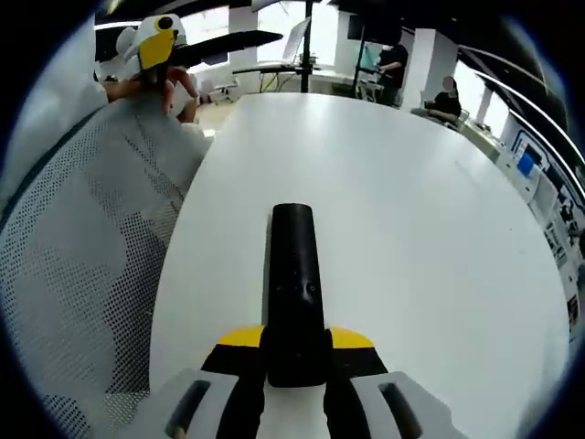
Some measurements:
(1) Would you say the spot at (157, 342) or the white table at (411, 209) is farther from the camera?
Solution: the white table at (411, 209)
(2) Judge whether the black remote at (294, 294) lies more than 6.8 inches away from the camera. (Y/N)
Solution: N
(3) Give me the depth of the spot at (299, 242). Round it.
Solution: 5 inches
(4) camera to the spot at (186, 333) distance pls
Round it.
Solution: 4 inches
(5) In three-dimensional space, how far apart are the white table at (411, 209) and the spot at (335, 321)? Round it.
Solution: 7 inches
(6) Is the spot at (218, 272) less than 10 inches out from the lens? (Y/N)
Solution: Y
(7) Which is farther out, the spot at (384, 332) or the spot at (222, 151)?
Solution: the spot at (222, 151)
